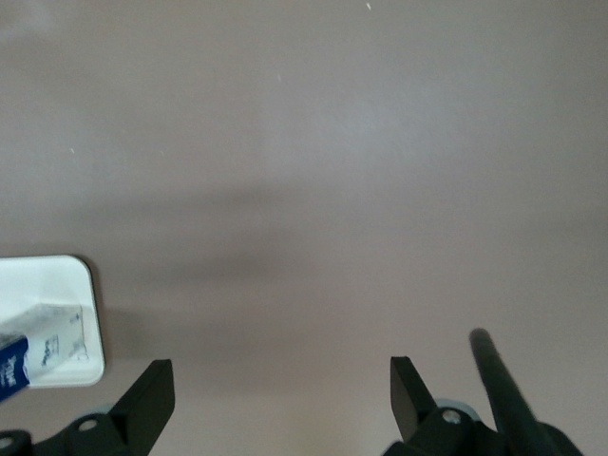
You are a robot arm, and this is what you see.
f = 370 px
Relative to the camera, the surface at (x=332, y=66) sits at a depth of 52.4 cm.
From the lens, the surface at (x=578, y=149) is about 54.3 cm away.
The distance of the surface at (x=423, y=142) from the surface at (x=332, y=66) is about 17.2 cm.
